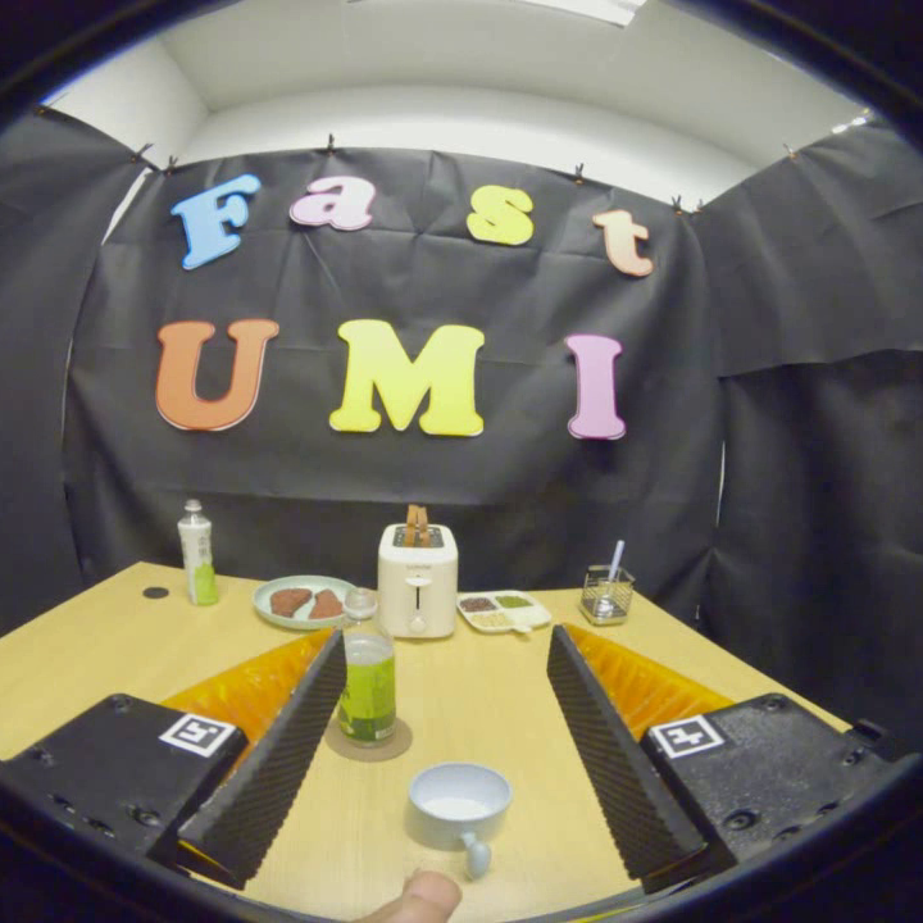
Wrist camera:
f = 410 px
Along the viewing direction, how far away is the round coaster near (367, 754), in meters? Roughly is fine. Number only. 0.32
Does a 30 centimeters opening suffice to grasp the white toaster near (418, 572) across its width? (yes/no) Yes
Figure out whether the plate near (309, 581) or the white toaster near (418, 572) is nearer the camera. white toaster
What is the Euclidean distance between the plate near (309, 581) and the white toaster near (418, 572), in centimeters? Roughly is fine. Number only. 33
